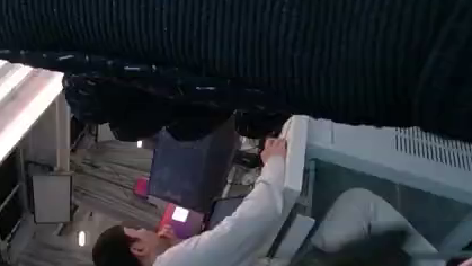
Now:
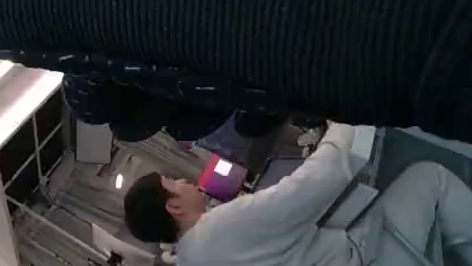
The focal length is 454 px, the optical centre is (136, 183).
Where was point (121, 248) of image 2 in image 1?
out of view
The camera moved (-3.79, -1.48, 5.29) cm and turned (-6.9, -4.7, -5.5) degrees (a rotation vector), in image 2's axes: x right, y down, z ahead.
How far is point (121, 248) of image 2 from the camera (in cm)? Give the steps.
Same point in image 1: out of view, so can't triangulate
Depth ≈ 350.9 cm
